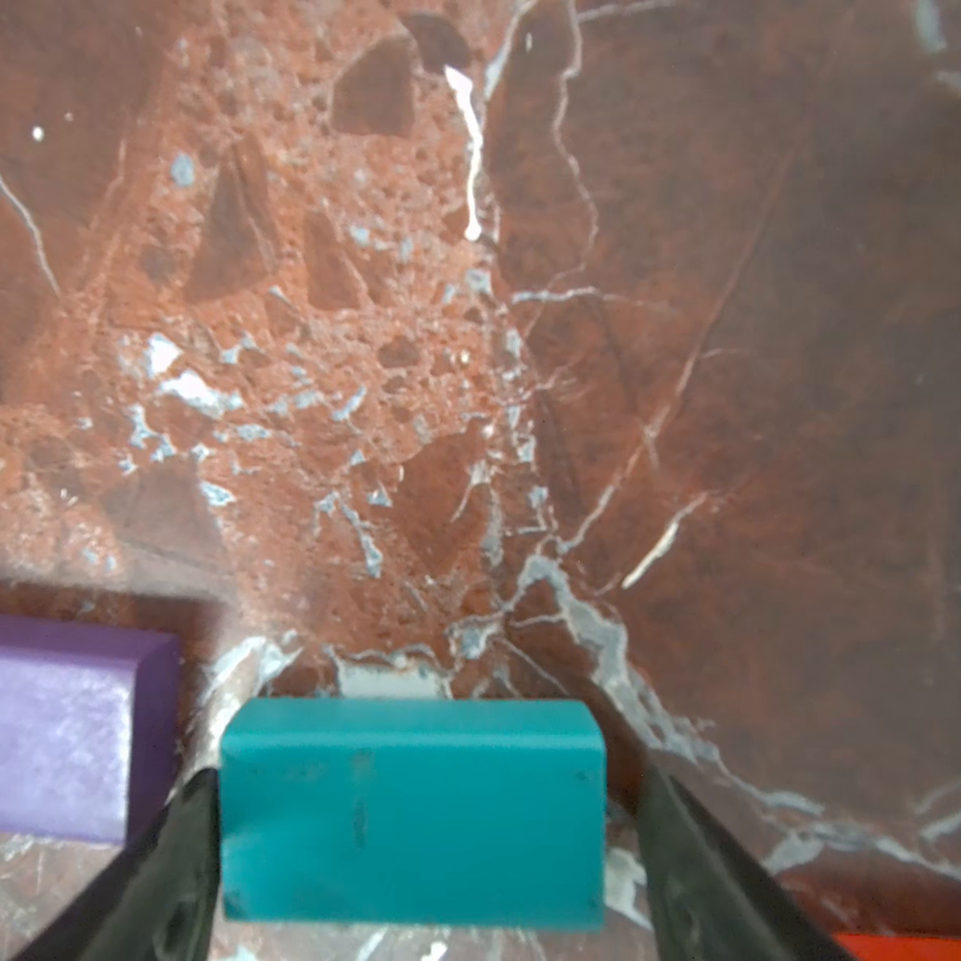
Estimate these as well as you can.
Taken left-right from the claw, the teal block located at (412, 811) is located 3 mm to the left.
